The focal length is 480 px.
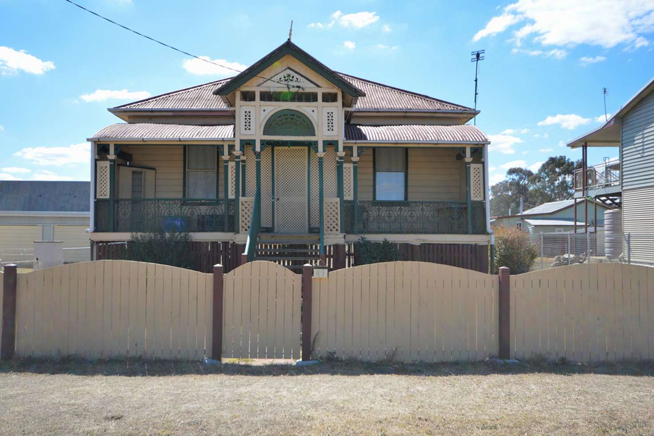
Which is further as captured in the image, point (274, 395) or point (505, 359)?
point (505, 359)

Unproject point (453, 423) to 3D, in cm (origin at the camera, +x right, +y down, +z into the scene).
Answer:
(128, 207, 484)

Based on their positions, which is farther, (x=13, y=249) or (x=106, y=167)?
(x=13, y=249)

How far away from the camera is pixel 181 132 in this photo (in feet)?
47.8

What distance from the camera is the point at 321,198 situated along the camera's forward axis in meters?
13.0

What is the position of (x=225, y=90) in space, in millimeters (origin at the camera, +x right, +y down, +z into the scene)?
(-2760, -3446, 13031)

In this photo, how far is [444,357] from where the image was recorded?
7.38 m

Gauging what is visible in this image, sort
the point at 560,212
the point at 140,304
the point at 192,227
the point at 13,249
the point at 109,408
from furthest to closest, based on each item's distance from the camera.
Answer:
1. the point at 560,212
2. the point at 13,249
3. the point at 192,227
4. the point at 140,304
5. the point at 109,408

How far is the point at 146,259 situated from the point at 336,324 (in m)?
7.26

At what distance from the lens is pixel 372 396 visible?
5.65m

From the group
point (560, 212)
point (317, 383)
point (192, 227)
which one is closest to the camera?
point (317, 383)

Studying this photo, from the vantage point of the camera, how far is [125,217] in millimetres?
14305

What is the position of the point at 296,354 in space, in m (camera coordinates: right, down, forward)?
(-0.47, 2.10, 7.38)

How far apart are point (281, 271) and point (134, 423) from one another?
3.23 meters

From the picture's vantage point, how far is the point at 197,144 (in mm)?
14703

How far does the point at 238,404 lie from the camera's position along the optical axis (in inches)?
209

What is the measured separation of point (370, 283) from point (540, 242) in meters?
19.8

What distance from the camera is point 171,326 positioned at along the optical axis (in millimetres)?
7352

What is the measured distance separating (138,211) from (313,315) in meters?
8.87

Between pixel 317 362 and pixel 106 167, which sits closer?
pixel 317 362

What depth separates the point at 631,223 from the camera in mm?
22188

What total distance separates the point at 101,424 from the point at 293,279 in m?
3.43

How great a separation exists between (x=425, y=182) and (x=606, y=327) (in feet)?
31.6
